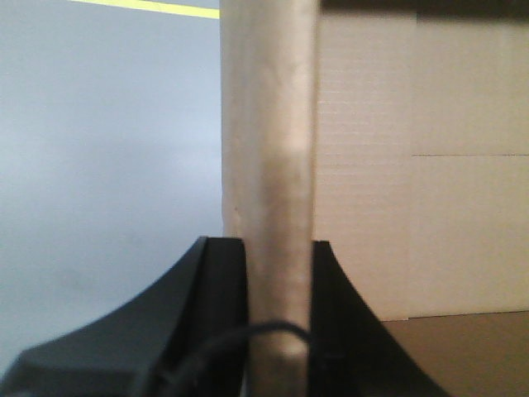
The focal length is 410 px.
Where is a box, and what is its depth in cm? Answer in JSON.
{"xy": [413, 165], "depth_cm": 32.2}
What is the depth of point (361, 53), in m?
0.306
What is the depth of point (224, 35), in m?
0.190
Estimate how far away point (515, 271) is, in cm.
34.5
